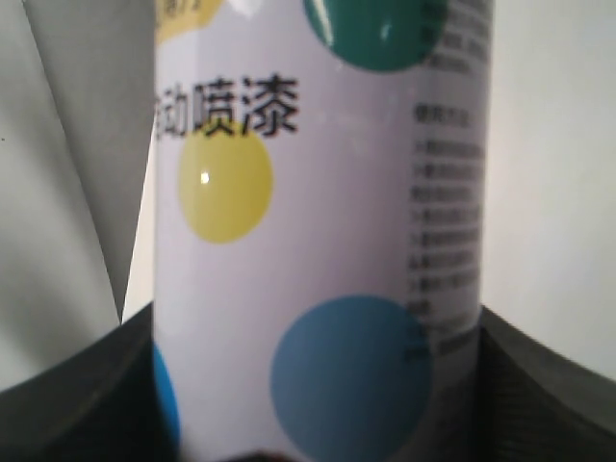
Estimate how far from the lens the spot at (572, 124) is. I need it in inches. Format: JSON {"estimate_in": 8}
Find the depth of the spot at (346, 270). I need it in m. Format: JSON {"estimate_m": 0.07}
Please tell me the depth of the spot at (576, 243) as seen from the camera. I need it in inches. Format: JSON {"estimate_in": 7}
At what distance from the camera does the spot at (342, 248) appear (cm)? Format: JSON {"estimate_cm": 7}
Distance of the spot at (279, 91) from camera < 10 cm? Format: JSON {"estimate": true}
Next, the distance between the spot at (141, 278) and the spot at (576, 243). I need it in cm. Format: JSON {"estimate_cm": 40}
